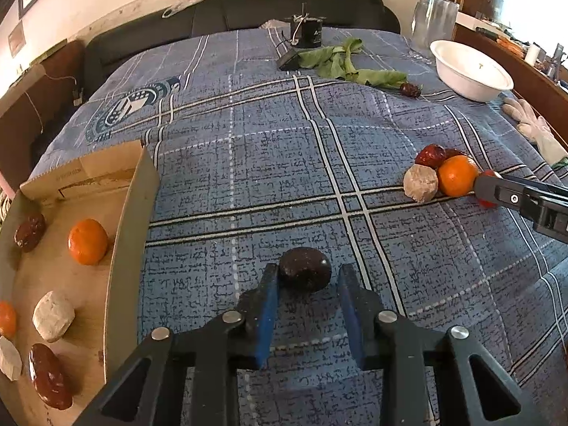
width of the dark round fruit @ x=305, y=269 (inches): 1.0
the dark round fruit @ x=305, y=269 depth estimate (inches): 4.5
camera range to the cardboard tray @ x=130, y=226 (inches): 4.4
